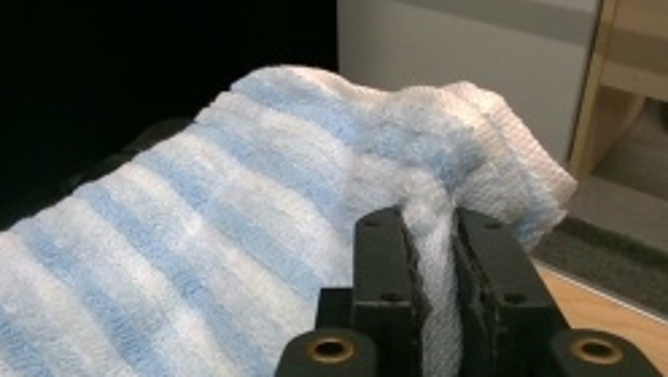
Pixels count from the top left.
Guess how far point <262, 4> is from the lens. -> 1.44 metres
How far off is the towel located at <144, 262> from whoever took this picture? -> 0.13 metres
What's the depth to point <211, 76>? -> 1.74 metres
